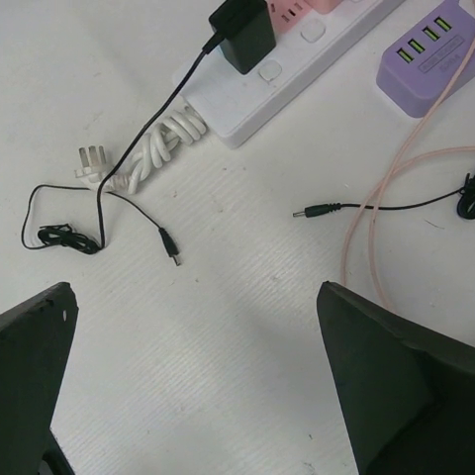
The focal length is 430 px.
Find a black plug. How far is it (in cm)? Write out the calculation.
Pixel: (239, 20)
Edges: (221, 43), (270, 22)
Size in the image = sqrt((270 - 221)**2 + (43 - 22)**2) = 53 px
Real size ~ 3.7 cm
Distance from the camera = focal length * real size / size in the image = 430 * 3.7 / 53 = 30.0 cm
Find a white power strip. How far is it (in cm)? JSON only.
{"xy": [237, 101], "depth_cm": 32.9}
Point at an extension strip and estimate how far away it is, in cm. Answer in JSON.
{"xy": [424, 58], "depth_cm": 28.8}
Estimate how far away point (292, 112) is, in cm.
34.3
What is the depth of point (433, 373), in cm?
7.6
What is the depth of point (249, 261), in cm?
33.7
